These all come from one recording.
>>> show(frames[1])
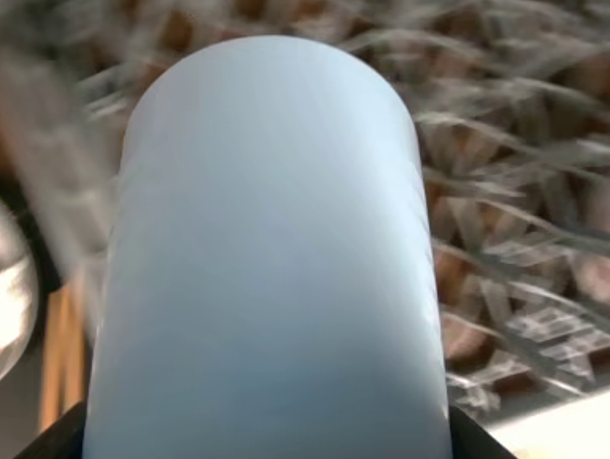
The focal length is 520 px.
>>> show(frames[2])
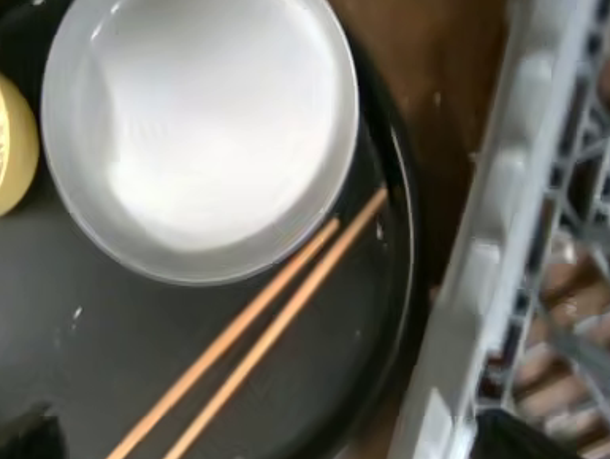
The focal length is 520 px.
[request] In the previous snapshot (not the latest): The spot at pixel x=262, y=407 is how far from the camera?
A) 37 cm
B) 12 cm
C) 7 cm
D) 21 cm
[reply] C) 7 cm
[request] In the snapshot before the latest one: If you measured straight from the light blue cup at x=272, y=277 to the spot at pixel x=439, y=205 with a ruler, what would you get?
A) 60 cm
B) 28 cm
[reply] B) 28 cm
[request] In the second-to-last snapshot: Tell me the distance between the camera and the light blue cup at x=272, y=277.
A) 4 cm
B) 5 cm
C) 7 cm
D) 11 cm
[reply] C) 7 cm
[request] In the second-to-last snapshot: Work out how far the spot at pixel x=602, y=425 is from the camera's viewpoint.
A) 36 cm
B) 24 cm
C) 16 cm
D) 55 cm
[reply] A) 36 cm
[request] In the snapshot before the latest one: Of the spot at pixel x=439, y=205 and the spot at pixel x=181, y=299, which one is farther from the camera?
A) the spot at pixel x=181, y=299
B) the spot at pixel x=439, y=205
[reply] B) the spot at pixel x=439, y=205
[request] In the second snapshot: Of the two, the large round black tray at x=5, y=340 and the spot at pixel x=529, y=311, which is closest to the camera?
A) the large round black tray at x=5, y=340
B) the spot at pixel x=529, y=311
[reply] B) the spot at pixel x=529, y=311
